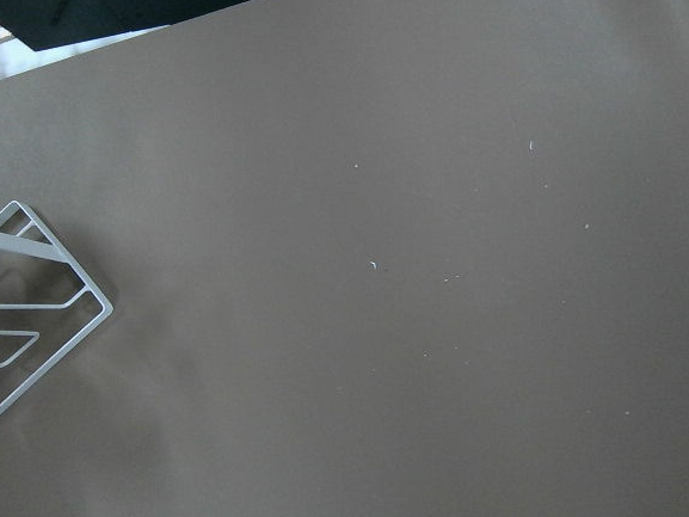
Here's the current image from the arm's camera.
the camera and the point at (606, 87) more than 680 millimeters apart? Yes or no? no
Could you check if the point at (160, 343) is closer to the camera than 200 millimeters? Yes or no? no
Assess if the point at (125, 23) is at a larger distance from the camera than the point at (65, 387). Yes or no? yes
